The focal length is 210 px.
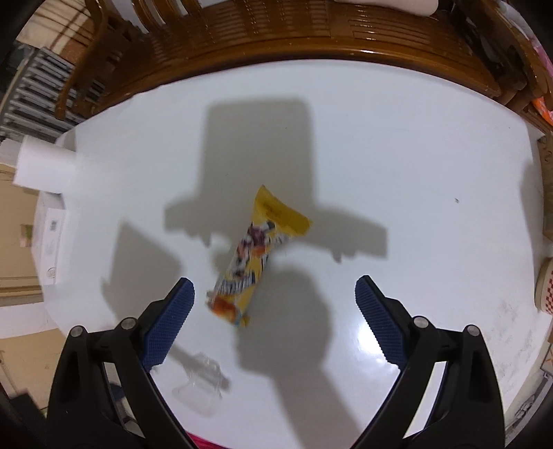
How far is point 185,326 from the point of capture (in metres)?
0.18

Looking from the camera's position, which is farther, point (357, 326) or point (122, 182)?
point (122, 182)

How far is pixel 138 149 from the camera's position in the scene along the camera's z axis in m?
0.21

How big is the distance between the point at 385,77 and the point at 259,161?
0.15m

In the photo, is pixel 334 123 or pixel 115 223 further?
pixel 115 223

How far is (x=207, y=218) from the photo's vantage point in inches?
7.03

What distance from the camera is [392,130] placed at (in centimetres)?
15.1

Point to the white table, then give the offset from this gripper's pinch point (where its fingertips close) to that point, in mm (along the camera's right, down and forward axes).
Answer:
(397, 165), offset (97, -82, 20)

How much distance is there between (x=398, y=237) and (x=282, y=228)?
0.09 meters

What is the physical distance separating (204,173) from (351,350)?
202 mm

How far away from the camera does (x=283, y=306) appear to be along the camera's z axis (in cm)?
16.0

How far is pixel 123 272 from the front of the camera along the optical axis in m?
0.20

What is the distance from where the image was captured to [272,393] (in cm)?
15.5

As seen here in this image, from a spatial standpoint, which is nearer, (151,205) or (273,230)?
(273,230)

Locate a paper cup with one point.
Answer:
(544,286)

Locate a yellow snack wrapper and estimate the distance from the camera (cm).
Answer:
(254, 257), 13.9 cm

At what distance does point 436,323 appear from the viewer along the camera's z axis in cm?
13.1

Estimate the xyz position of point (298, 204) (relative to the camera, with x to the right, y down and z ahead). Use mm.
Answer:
(17, -13, 164)

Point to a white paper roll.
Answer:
[43,165]

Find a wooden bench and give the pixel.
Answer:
(294,31)

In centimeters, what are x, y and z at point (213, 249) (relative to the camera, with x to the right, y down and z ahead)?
(-5.4, 2.3, 17.5)

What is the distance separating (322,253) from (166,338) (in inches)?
4.75
